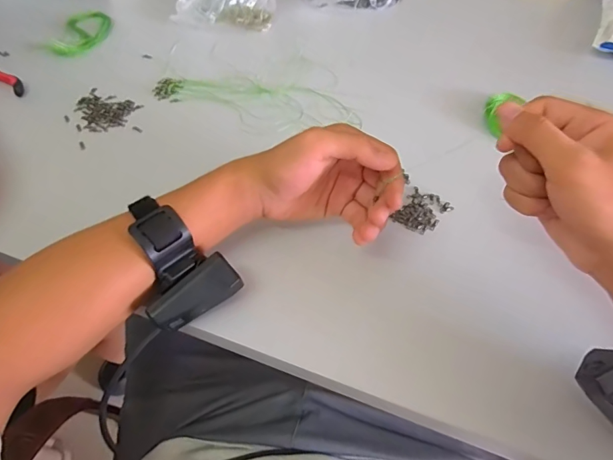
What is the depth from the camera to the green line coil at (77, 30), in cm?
64.6
